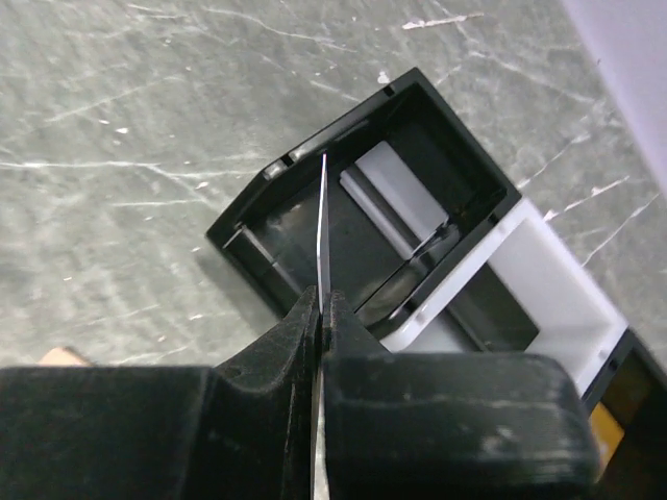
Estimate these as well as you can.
Prompt: distance camera the spot at column 13, row 214
Response: 25.9 cm

Prompt: How far into the scene is the spot at column 21, row 327, counting from the camera?
Response: 24.7 cm

Prompt: Is it the spot at column 325, row 116 or the spot at column 627, row 331 that's farther from the camera?
Response: the spot at column 325, row 116

Prompt: Give the 3D distance separating the spot at column 82, row 230 and the spot at column 144, row 69.
Response: 13.0 cm

Prompt: How far does the spot at column 82, row 230 lie from the point of view of this shot?
Response: 26.9 cm

